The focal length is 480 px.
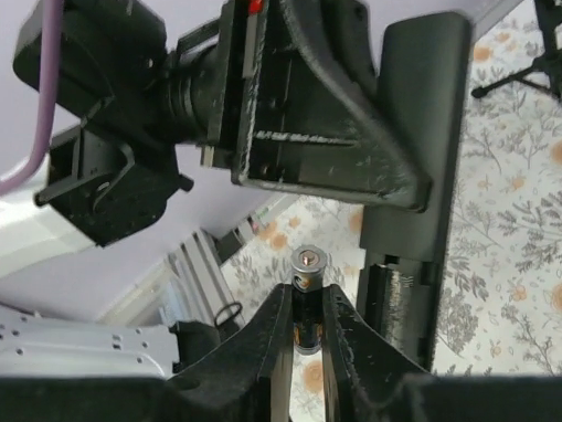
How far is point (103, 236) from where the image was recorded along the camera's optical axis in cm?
33.6

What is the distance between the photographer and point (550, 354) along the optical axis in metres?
0.449

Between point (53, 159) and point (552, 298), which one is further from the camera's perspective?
point (552, 298)

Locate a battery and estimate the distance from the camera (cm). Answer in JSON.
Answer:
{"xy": [306, 297], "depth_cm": 13.4}

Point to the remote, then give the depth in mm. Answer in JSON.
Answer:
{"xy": [435, 98], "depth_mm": 177}

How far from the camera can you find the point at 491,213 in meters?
0.558

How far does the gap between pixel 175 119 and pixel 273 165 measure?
8.7 centimetres

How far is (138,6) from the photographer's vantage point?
258 millimetres

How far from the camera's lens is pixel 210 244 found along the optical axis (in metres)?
0.824

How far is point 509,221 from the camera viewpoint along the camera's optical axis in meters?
0.540

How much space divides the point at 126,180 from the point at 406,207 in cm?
19.1

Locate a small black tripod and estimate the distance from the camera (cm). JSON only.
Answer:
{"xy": [555, 59], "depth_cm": 53.0}

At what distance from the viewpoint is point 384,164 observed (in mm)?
182

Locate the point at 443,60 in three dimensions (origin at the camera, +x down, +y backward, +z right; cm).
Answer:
(-5.5, -17.5, 6.0)

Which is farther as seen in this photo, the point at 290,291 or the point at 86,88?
the point at 86,88

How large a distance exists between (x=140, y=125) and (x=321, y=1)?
122 mm

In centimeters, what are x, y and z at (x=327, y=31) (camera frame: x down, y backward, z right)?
(-8.6, -23.2, 2.3)

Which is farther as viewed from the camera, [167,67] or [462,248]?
[462,248]

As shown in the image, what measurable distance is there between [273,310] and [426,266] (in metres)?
0.085

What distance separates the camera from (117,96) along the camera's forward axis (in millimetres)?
262
